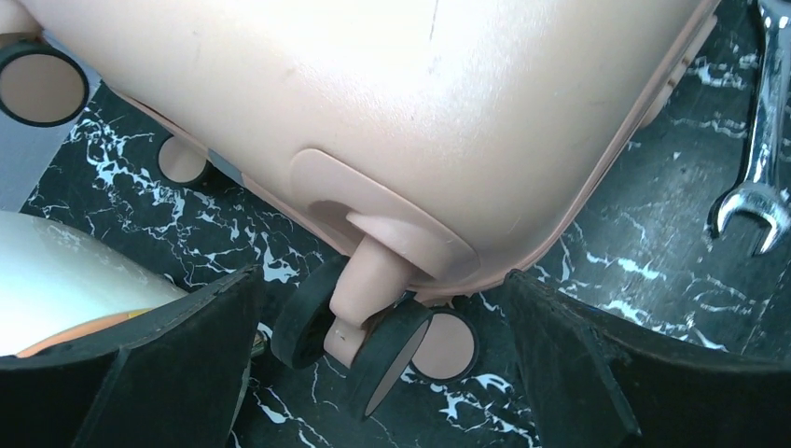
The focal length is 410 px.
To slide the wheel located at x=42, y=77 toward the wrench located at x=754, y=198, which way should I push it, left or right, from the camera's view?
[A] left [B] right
B
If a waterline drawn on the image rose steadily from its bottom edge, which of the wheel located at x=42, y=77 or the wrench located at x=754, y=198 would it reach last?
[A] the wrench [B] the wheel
B
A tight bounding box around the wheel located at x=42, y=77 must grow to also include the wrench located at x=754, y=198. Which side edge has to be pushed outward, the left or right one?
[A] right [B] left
A
